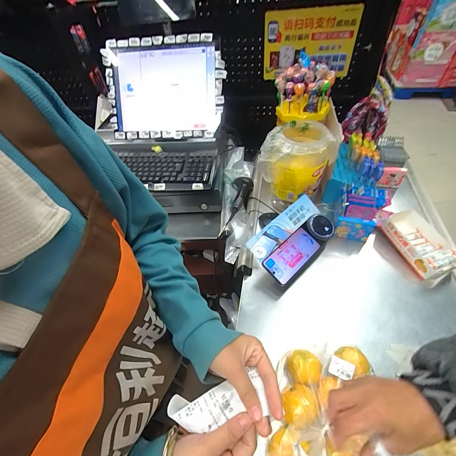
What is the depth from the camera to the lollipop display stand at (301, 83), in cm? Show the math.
Edge pixels: (302, 51), (302, 119)
Actual span across the view ~ 18.9 cm
Span in the image = 119 - 51 = 68 px
Focal length ~ 240 px
Depth = focal length * actual span / span in the image = 240 * 18.9 / 68 = 66.7 cm
